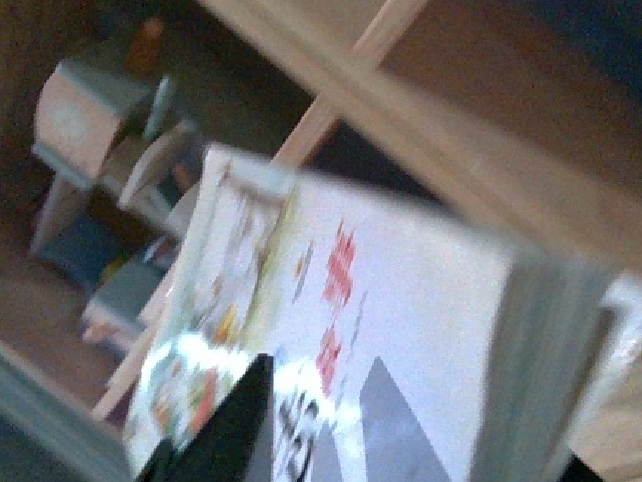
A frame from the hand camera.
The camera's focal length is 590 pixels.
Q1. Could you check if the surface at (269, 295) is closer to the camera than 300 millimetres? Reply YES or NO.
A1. YES

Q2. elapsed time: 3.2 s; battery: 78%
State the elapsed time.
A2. The elapsed time is 3.2 s.

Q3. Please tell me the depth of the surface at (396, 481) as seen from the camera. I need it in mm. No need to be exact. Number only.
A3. 90

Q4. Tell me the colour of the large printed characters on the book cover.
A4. The large characters on the cover are red.

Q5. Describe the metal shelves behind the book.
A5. The shelves look wooden, not metal.

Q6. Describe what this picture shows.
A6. A tilted, blurry view shows a pale illustrated book with red characters in front of wooden shelves, with a toy-like house on the left and dark gripper parts at the bottom.

